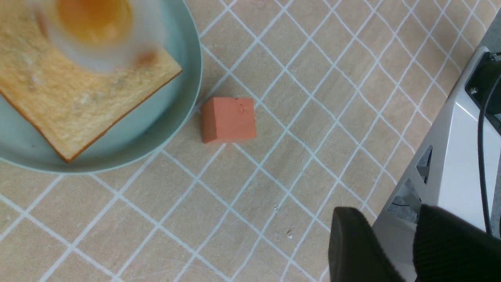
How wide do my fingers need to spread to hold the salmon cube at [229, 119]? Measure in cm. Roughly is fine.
5 centimetres
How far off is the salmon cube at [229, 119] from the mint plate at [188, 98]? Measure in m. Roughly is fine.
0.04 metres
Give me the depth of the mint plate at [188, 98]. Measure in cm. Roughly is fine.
30 centimetres
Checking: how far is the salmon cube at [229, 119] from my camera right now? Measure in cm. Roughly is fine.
29 centimetres
